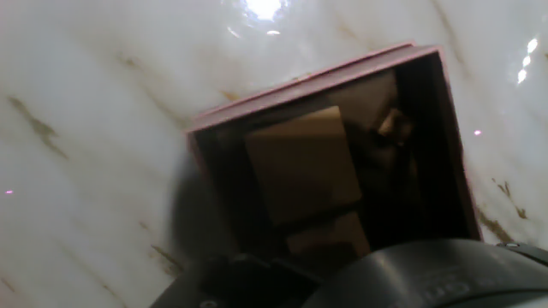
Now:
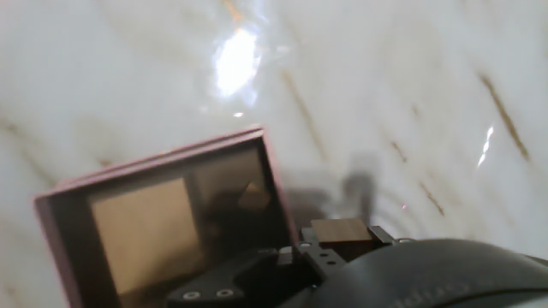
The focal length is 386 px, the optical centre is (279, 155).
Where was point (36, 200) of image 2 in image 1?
[190, 134]
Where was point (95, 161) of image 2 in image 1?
[219, 94]
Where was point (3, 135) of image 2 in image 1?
[122, 71]
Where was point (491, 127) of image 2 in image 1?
out of view
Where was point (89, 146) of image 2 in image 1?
[211, 78]
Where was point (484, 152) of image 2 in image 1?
out of view
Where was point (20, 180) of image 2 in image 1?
[144, 119]
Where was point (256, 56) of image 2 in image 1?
out of view
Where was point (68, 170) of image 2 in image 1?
[192, 105]
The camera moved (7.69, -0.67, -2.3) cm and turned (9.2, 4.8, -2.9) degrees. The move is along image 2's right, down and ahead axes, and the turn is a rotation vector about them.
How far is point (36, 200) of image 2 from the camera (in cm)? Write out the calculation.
Same point in image 1: (190, 134)
Lens distortion: small
With the camera's turn undone = (190, 134) rotated by (-9.2, -4.8, 2.9) degrees = (154, 191)
Disparity in x = 154 - 36 = 118 px
Pixels from centre = 154 - 279 = -125 px
Depth = (focal length * move right - pixels from centre * move ahead) / disparity = (386 * 7.69 - (-125) * (-2.3)) / 118 = (2968.34 - 287.5) / 118 = 2680.84 / 118 = 22.7 cm
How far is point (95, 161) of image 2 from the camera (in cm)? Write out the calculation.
Same point in image 1: (219, 94)
Lens distortion: small
With the camera's turn undone = (219, 94) rotated by (-9.2, -4.8, 2.9) degrees = (188, 152)
Disparity in x = 188 - 95 = 93 px
Pixels from centre = 188 - 279 = -91 px
Depth = (focal length * move right - pixels from centre * move ahead) / disparity = (386 * 7.69 - (-91) * (-2.3)) / 93 = (2968.34 - 209.3) / 93 = 2759.04 / 93 = 29.7 cm
